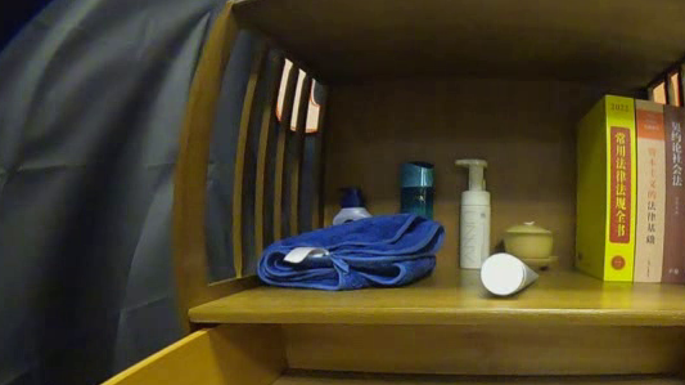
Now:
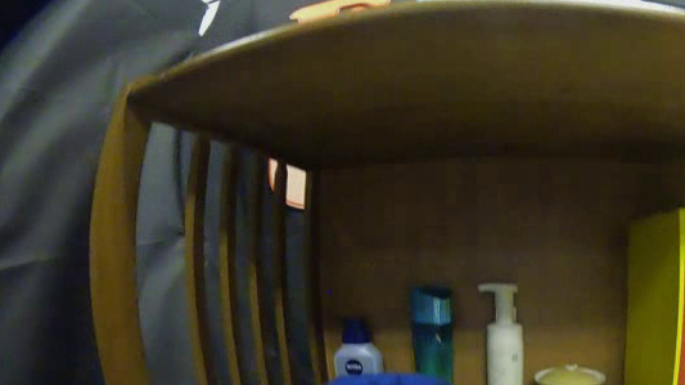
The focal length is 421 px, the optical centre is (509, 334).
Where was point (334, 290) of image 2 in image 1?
[337, 172]
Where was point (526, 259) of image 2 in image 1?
[495, 149]
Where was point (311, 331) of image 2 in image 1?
[316, 204]
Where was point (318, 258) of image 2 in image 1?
[326, 150]
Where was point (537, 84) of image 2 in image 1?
[504, 14]
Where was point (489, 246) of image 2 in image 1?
[464, 139]
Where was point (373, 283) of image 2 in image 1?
[371, 166]
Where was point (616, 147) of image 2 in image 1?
[566, 67]
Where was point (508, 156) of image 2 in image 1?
[483, 74]
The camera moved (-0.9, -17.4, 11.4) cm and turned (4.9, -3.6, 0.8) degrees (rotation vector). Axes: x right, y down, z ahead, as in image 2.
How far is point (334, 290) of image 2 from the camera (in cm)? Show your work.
Same point in image 1: (337, 172)
Lens distortion: too large to triangulate
Estimated depth ≈ 50.9 cm
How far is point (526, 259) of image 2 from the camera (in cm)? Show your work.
Same point in image 1: (495, 149)
Lens distortion: too large to triangulate
Estimated depth ≈ 50.0 cm
